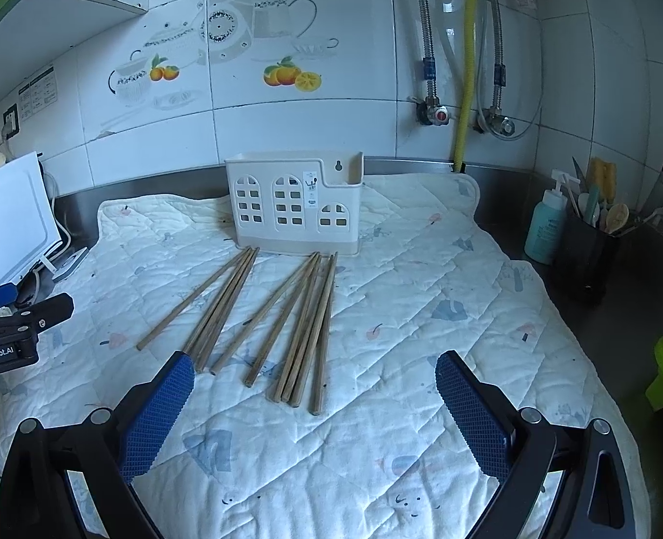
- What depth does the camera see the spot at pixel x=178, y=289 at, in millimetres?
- The depth is 361 millimetres.
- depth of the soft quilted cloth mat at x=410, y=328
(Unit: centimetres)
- It's 30.1 centimetres away.
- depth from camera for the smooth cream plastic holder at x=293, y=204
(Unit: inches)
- 15.8 inches or so.
